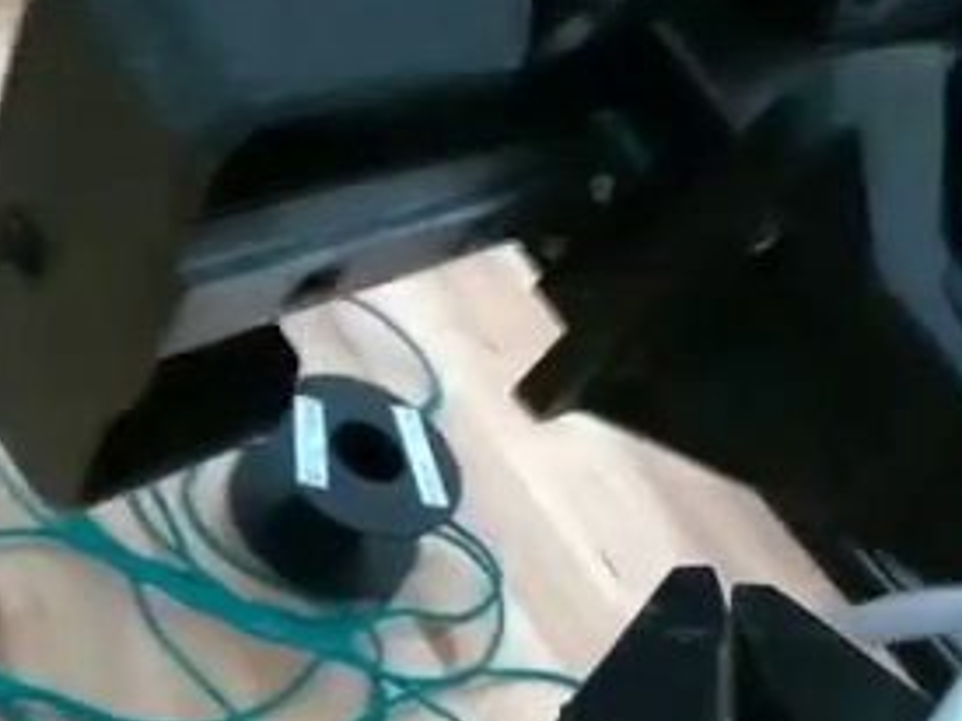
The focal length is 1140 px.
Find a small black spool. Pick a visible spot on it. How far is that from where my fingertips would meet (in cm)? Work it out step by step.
Where the fingertips would meet: at (732, 623), depth ~ 10.9 cm
Small black spool: at (348, 477), depth ~ 35.1 cm
Forward = object depth - fingertip depth = 35.1 - 10.9 = 24.2 cm
Right of the fingertips ~ -9.5 cm
Down from the fingertips ~ -0.4 cm
Distance = sqrt(forward**2 + right**2 + down**2) = sqrt(24.2**2 + (-9.5)**2 + (-0.4)**2) = 26.0 cm
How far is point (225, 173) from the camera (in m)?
0.077
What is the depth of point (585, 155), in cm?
12.1
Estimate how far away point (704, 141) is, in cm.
11.5
